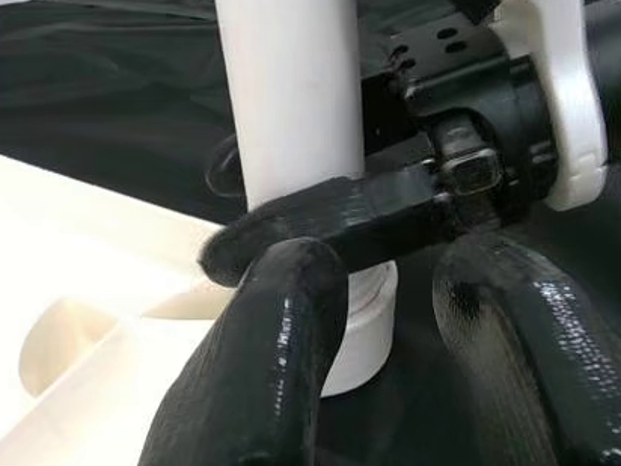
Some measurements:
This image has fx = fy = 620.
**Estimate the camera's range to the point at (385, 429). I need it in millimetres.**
219 millimetres

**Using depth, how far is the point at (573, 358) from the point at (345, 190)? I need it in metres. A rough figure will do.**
0.10 metres

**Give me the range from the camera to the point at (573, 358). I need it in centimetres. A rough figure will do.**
6 centimetres

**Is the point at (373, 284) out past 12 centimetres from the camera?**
yes

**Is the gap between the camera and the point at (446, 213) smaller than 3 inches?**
no

